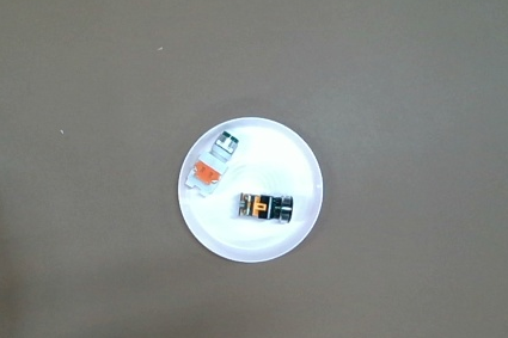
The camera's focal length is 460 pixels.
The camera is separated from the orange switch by 57.9 cm.
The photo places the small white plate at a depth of 60.8 cm.
